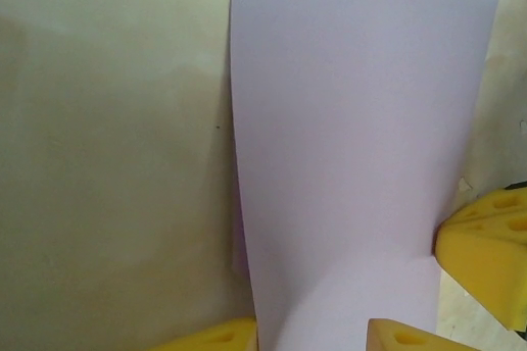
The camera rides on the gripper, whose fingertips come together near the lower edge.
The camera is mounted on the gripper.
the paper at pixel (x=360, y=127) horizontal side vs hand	right
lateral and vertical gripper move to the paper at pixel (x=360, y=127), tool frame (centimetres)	right: 1.2, up: 3.9
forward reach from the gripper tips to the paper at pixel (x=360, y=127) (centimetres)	3.9
